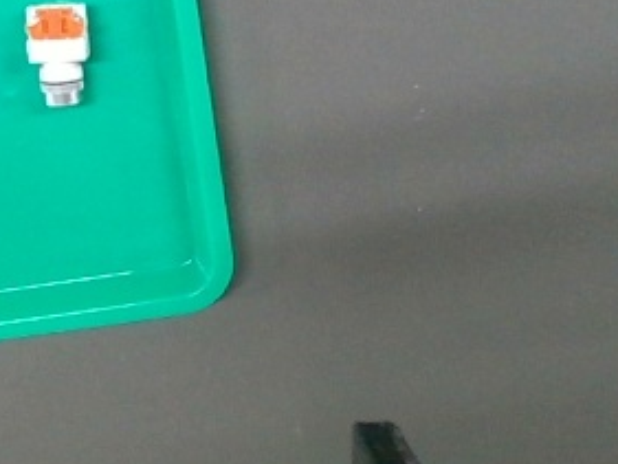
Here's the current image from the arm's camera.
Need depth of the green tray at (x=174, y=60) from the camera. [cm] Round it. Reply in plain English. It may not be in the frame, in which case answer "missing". Measured from the camera, the green tray at (x=174, y=60) is 53 cm away.
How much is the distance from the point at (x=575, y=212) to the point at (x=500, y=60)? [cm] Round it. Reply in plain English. The estimated distance from the point at (x=500, y=60) to the point at (x=575, y=212) is 12 cm.
